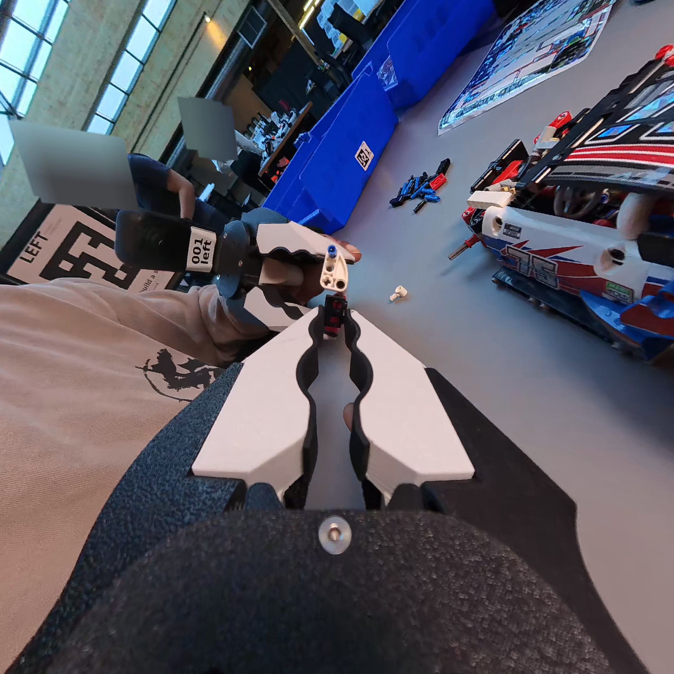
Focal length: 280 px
**How far is the blue pin @ (331, 250) from where the picture was taken?
Options: 89 mm | 159 mm | 282 mm | 502 mm**
159 mm

**How far is the point at (252, 421) from where the picture was taken?
Options: 152 mm | 75 mm | 37 mm**
75 mm

**How far is the white panel @ (334, 271) from where the picture was taken?
Options: 16 mm | 74 mm | 157 mm | 35 mm**
157 mm

**How far is the point at (652, 544) from where the picture was taken?
Options: 94 mm | 136 mm**
94 mm

**How far is the point at (362, 27) from where the picture was taken?
Options: 2544 mm | 3969 mm**
2544 mm

**How far is the point at (189, 632) from where the picture was taken?
Options: 65 mm | 39 mm**
39 mm

